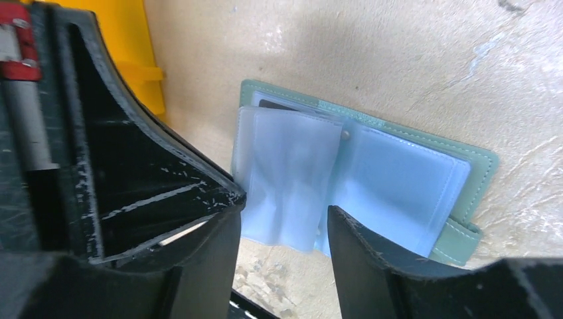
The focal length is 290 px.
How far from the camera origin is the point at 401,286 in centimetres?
5.1

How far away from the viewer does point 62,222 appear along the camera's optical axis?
0.109 metres

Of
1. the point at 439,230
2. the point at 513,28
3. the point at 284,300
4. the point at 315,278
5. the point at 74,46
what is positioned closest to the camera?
the point at 74,46

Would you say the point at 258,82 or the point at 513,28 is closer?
the point at 513,28

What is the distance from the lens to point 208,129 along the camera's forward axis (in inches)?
9.29

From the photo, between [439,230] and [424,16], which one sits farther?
[439,230]

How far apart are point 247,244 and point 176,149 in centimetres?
14.1

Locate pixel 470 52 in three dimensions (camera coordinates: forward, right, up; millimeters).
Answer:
(138, 89, 54)

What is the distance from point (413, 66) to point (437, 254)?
0.360ft

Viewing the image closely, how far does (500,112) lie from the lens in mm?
138

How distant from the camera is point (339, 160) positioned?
18.2cm

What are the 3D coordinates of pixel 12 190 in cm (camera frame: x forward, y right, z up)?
(8.9, -8.6, -0.8)

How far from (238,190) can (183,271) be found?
0.107 metres

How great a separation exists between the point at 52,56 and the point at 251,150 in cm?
9.9

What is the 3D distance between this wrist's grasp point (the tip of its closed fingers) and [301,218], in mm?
39

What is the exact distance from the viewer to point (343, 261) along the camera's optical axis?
98mm

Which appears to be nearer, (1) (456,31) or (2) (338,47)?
(1) (456,31)

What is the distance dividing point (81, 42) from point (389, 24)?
0.457 feet

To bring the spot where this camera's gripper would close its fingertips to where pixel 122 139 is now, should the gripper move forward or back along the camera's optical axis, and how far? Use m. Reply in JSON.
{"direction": "back", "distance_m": 0.029}

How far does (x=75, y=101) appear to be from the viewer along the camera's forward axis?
0.096 m

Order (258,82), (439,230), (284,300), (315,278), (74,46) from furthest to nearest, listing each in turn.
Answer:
1. (284,300)
2. (315,278)
3. (258,82)
4. (439,230)
5. (74,46)

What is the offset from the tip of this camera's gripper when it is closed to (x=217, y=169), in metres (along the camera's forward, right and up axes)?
(0.013, -0.037, 0.023)

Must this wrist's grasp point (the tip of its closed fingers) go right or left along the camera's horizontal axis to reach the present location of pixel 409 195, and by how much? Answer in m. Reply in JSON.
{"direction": "right", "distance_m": 0.073}

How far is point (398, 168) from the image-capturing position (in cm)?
16.7

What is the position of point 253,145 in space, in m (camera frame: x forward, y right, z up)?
(0.167, -0.019, 0.011)

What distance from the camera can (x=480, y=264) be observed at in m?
0.161

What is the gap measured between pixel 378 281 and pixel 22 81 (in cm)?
11.1
